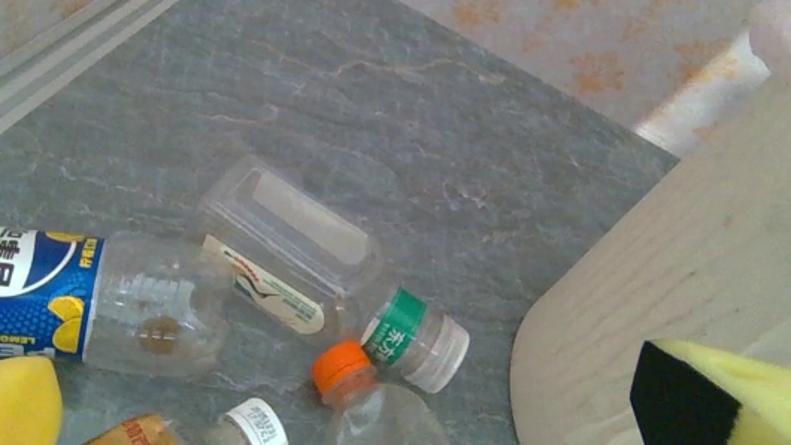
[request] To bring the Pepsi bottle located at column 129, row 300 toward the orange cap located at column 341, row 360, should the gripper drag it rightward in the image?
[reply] Yes
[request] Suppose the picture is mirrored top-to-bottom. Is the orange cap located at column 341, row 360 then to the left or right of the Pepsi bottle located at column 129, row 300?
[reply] Right
